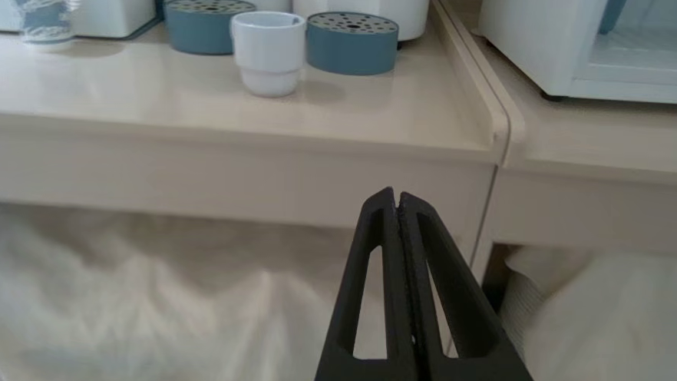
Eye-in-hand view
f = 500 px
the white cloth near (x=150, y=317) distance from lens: 74 centimeters
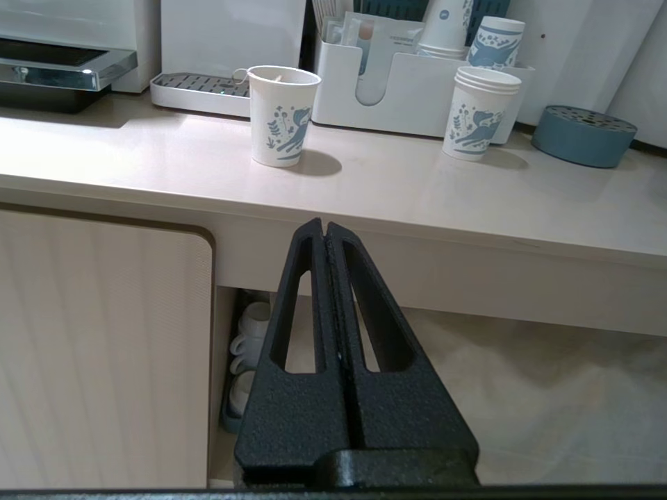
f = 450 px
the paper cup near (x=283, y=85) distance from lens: 43 centimeters
